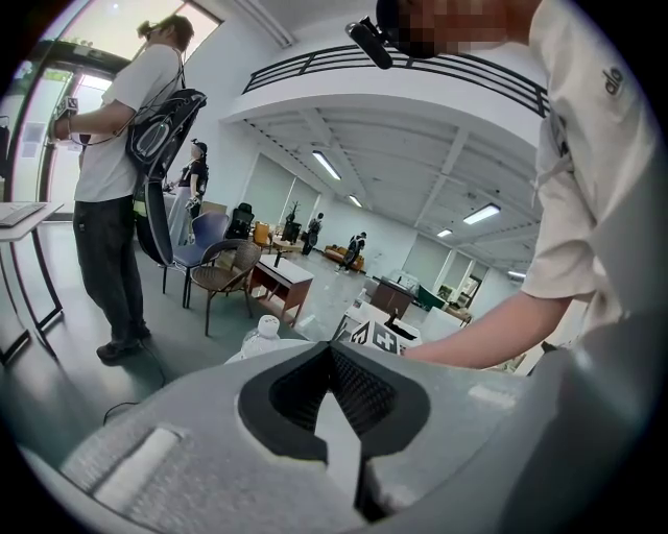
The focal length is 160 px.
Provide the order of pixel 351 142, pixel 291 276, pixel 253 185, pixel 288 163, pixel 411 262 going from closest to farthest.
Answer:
pixel 291 276 < pixel 351 142 < pixel 253 185 < pixel 288 163 < pixel 411 262

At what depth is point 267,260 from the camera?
169.3 centimetres

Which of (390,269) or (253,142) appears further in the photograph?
(390,269)

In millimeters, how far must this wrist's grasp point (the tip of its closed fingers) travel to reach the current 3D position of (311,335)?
2075

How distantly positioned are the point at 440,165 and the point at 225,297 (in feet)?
11.225

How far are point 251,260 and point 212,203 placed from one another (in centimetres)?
274.2

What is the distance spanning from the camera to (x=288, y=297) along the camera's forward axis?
1.524m

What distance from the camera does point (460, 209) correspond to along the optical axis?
2.806 m

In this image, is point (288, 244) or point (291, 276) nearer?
point (291, 276)

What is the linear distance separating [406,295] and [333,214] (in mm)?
3368

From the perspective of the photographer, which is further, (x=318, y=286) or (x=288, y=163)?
(x=288, y=163)

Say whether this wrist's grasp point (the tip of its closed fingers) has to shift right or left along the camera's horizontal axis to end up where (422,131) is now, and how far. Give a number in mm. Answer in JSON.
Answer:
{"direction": "right", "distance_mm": 1115}

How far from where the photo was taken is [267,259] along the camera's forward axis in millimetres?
1724

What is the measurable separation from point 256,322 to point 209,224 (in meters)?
1.092

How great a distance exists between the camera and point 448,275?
4.594 m

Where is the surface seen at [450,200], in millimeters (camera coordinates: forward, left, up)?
(2751, -2523, 1355)

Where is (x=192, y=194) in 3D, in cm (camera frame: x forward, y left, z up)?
(172.4, 198.7, 100.8)

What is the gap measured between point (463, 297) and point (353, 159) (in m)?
5.904

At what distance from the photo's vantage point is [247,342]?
0.222 m

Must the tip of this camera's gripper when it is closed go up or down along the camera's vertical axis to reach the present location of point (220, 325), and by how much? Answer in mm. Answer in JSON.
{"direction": "down", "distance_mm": 477}

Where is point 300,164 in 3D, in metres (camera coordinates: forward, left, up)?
(4.268, 0.939, 3.041)

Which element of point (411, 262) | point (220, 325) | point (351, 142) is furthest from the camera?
point (411, 262)

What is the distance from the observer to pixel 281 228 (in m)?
5.021

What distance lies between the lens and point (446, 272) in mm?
4441

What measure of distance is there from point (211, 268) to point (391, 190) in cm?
410.2

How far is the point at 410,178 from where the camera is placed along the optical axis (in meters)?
2.720

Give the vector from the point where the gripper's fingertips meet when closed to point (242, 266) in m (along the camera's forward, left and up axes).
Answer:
(1.148, 0.770, 0.037)
